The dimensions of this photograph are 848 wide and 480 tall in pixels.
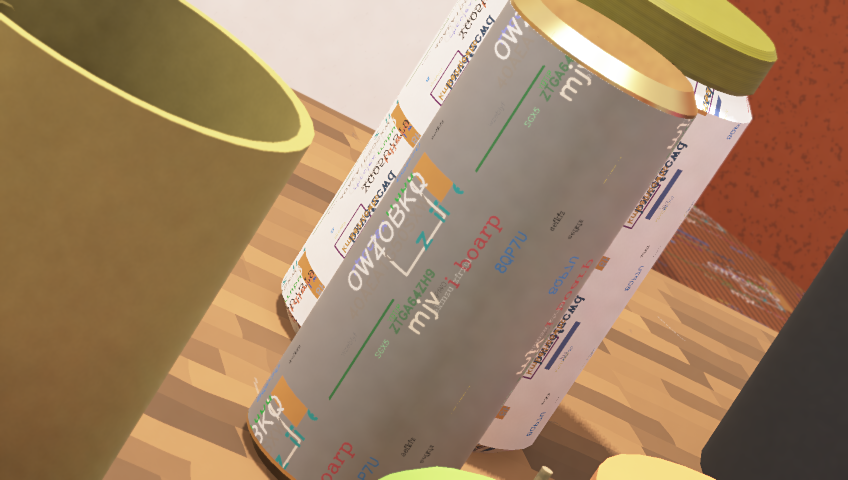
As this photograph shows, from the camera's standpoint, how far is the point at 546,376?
71.0cm

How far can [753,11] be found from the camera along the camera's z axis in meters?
4.27

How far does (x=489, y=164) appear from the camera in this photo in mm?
596

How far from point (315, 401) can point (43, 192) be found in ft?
0.61

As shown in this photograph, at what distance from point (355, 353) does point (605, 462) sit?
2.62 inches

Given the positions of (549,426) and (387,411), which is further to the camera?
(549,426)

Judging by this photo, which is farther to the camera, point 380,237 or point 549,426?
point 549,426

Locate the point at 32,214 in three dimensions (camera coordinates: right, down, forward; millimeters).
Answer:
(-68, -4, 443)

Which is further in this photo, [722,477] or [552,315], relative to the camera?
[722,477]

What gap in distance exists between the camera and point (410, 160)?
0.62 m

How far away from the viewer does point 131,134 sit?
0.44 metres

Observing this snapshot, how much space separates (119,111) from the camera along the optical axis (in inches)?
17.22

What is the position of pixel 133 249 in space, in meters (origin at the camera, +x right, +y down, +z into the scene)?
(-0.052, 0.002, 0.451)

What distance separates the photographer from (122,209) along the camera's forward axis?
44.6 centimetres

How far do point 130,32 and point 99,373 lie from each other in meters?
0.09

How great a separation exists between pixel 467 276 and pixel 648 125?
0.06 metres

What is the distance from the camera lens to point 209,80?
1.682 ft

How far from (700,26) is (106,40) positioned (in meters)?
0.21

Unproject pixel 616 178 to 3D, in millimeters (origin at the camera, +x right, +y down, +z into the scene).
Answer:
(45, -14, 598)

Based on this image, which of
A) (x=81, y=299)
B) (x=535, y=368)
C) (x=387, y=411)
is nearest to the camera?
(x=81, y=299)

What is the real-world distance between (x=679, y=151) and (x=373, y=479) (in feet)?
0.44

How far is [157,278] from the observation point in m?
0.46

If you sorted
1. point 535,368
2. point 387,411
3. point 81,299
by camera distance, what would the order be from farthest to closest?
point 535,368 → point 387,411 → point 81,299
